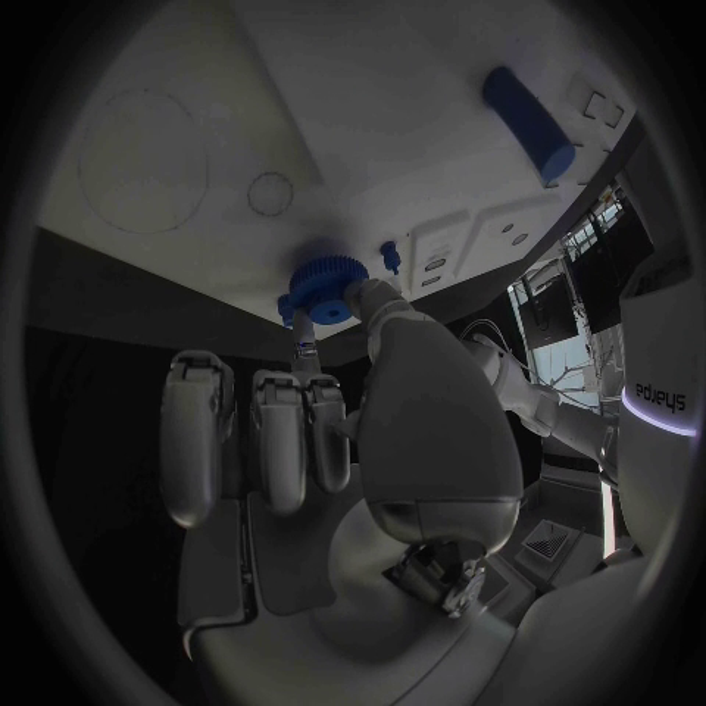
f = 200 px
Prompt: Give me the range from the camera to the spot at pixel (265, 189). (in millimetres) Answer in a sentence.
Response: From where the picture was taken, the spot at pixel (265, 189) is about 78 millimetres away.

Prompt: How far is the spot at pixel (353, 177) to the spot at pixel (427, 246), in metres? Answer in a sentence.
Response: The distance separating the spot at pixel (353, 177) and the spot at pixel (427, 246) is roughly 0.104 metres.

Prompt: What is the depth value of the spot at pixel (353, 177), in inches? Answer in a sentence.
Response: The spot at pixel (353, 177) appears at a camera distance of 2.9 inches.

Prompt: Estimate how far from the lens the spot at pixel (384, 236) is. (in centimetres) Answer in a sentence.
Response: Relative to the camera, the spot at pixel (384, 236) sits at a depth of 14.1 centimetres.

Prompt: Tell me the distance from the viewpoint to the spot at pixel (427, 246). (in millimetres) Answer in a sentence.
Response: The camera is separated from the spot at pixel (427, 246) by 154 millimetres.

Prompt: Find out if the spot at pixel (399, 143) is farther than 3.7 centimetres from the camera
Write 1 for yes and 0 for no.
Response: 1

